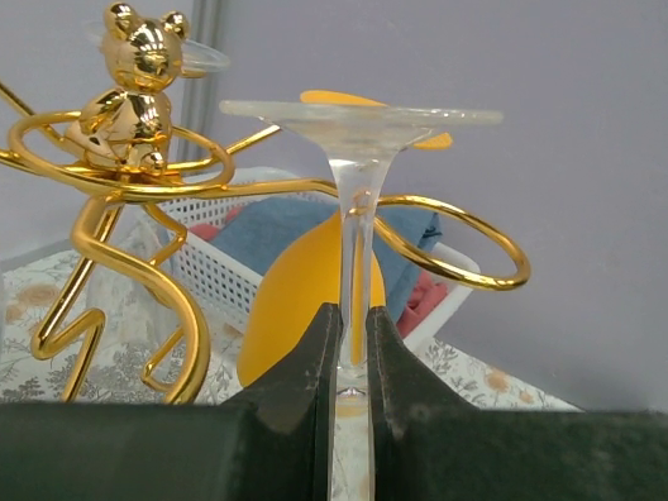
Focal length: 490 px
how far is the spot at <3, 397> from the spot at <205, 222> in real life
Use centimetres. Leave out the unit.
29.6
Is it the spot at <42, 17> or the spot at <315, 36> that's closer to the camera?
spot at <42, 17>
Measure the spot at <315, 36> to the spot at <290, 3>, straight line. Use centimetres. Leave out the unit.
5.4
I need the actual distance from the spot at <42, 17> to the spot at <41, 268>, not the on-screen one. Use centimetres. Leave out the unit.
26.1
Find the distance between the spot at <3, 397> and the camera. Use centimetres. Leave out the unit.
40.6
